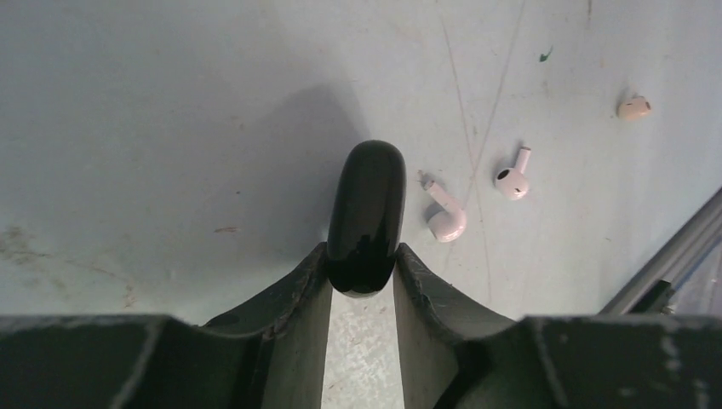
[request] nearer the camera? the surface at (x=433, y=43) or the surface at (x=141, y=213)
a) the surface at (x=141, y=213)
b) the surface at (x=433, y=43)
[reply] a
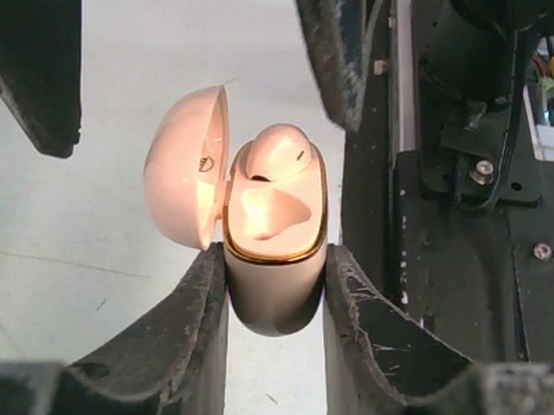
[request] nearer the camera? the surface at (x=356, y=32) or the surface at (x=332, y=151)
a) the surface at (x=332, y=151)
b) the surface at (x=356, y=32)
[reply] b
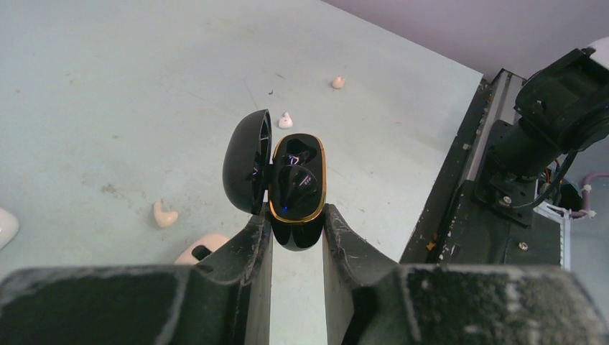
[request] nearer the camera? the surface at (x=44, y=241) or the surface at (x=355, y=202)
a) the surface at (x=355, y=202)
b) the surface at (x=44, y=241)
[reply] b
